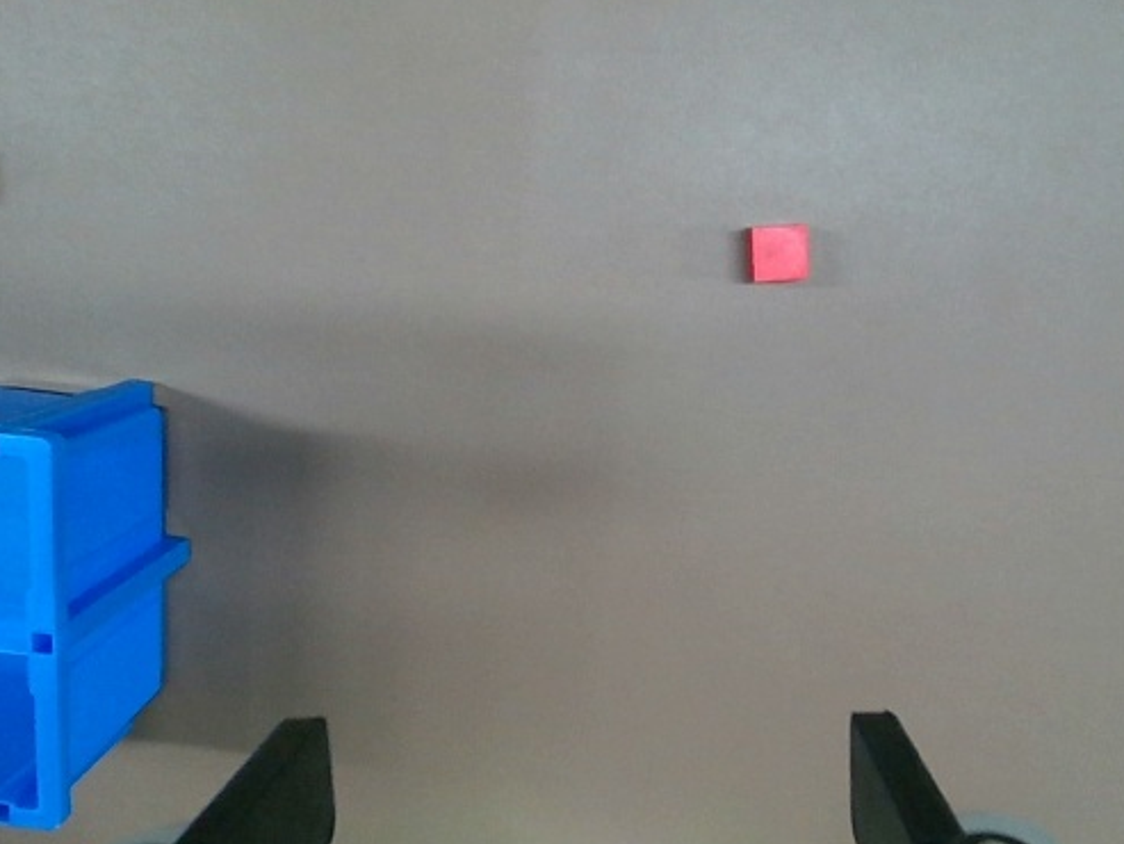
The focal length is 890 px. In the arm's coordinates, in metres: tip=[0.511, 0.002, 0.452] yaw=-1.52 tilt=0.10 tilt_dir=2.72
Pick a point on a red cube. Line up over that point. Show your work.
Red cube: at (778, 256)
Where the gripper would land: (656, 364)
Gap right in the picture ≈ 0.080 m
Gap up in the picture ≈ 0.073 m
Picture right, in the arm's axes = (cos(yaw), sin(yaw)) = (cos(-1.52), sin(-1.52)) = (0.051, -0.999)
Picture up, in the arm's axes = (-sin(yaw), cos(yaw)) = (0.999, 0.051)
Move = gap right · picture right + gap up · picture up = 0.080 · (0.051, -0.999) + 0.073 · (0.999, 0.051) = (0.077, -0.076) m
New position = tip + move = (0.511, 0.002) + (0.077, -0.076) = (0.588, -0.074) m
Length of the move = √(0.077² + (-0.076)²) = 0.108 m
Lined up to begin with (within 0.02 m)? 0.108 ≥ 0.02, so no
